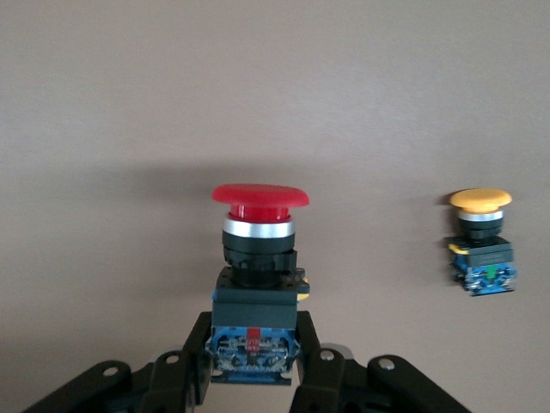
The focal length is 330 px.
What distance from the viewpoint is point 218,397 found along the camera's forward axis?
306 mm

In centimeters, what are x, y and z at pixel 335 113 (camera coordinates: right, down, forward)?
(4.6, -7.3, 25.8)

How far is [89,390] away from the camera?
0.321ft

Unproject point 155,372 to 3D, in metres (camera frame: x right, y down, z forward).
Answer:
(-0.040, 0.054, 0.108)

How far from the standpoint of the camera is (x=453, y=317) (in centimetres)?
28.5

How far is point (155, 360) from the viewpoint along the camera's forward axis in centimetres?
11.7

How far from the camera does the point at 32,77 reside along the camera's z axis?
26.0cm

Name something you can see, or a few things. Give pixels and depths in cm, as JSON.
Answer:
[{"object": "yellow-orange cap", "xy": [481, 200], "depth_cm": 24.1}]

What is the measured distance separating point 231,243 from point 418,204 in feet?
0.631

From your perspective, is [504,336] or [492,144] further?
[504,336]

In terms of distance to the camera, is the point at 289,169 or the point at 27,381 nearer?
the point at 289,169

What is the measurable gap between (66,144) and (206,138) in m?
0.116

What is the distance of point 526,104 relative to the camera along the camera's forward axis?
25.2 cm

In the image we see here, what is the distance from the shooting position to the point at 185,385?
0.335 ft

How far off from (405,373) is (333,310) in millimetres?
187

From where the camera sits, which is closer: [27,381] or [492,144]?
[492,144]

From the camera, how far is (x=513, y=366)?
0.954 ft

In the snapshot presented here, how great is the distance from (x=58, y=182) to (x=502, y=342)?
0.403 metres
